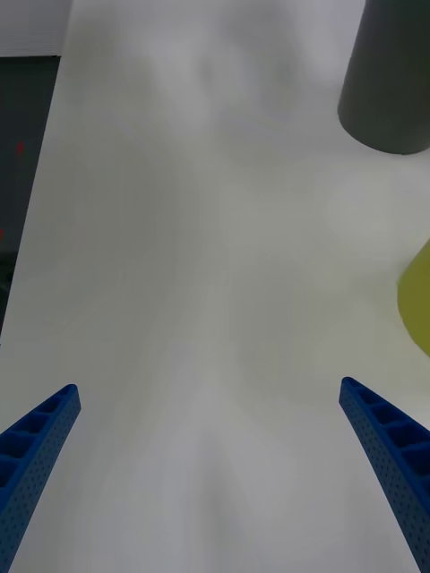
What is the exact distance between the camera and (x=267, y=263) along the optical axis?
42.6cm

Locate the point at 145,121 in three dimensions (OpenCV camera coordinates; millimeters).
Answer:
(-97, -248, 516)

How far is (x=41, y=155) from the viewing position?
472 millimetres

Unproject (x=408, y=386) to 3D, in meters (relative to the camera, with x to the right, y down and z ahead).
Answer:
(0.206, 0.102, 0.365)

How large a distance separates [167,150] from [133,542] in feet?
1.49

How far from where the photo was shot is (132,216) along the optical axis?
1.433ft

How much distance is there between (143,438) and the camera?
32.8 centimetres

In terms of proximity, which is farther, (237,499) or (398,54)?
(398,54)

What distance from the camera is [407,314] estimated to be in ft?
1.28

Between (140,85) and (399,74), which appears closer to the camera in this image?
(399,74)

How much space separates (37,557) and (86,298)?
23.0 centimetres

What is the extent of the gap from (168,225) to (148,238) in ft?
0.10

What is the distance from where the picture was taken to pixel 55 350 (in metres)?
0.36

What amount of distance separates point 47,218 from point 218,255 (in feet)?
0.70

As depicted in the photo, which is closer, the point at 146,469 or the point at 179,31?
the point at 146,469

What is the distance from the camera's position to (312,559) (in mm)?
299

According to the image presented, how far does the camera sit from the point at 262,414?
1.142 feet
